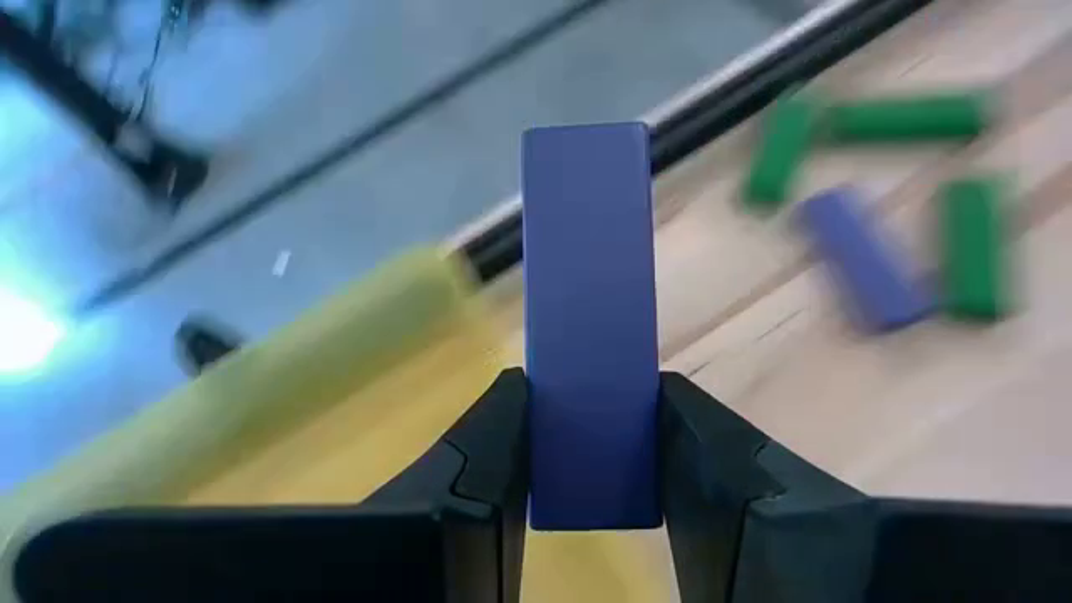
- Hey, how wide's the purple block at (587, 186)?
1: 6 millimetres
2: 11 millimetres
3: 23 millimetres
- 3
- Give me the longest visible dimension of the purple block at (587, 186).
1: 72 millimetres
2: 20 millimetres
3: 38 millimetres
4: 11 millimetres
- 1
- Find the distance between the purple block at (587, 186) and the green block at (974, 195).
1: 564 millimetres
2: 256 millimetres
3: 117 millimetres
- 2
